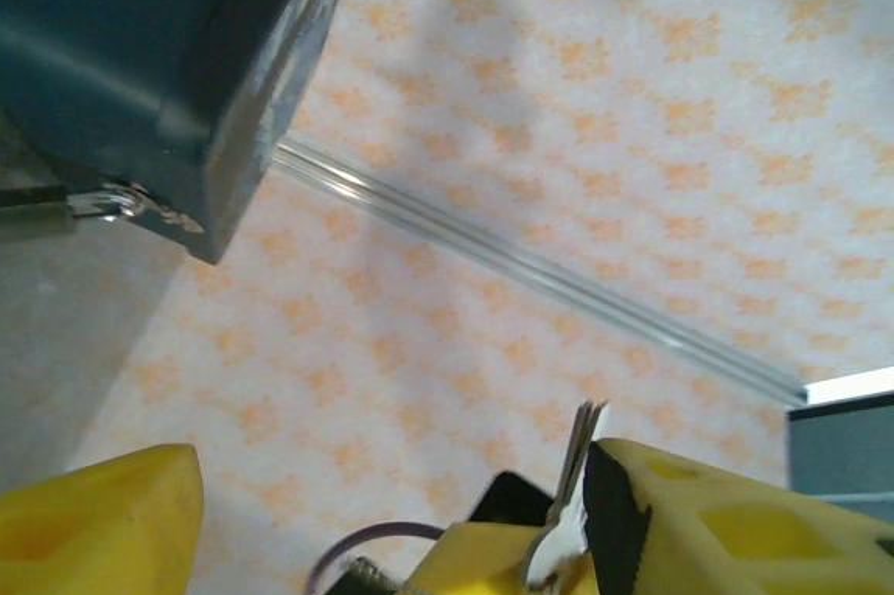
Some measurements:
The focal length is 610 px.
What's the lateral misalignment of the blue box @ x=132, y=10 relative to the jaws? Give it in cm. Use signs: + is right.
-6.8
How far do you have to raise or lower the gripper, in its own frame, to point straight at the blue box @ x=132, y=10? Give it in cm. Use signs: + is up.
5.8
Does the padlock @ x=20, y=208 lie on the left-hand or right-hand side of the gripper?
left
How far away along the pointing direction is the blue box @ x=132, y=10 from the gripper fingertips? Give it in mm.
94
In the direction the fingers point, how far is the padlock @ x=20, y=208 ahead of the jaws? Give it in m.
0.116
